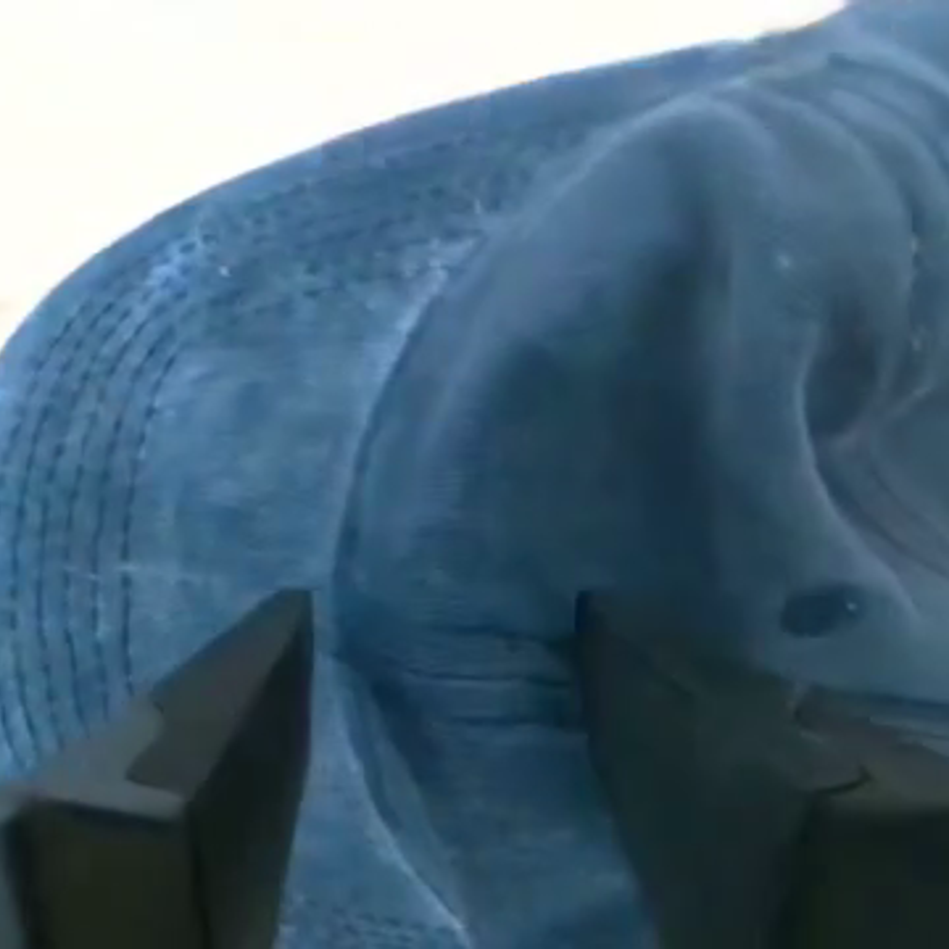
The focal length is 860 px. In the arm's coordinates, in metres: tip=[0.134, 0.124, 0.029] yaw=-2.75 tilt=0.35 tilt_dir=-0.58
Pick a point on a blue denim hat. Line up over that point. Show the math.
Blue denim hat: pixel (607, 333)
Spot straight below the gripper: (450, 631)
Error right in the picture ≈ 0.019 m
Error up in the picture ≈ 0.038 m
Picture right, in the arm's axes = (cos(yaw), sin(yaw)) = (cos(-2.75), sin(-2.75)) = (-0.924, -0.382)
Picture up, in the arm's axes = (-sin(yaw), cos(yaw)) = (0.382, -0.924)
Move = error right × picture right + error up × picture up = 0.019 × (-0.924, -0.382) + 0.038 × (0.382, -0.924) = (-0.003, -0.042) m
Goal = tip + move = (0.134, 0.124) + (-0.003, -0.042) = (0.131, 0.082) m
Distance to move = √((-0.003)² + (-0.042)²) = 0.042 m
Lined up already (within 0.02 m)? 0.042 ≥ 0.02, so no
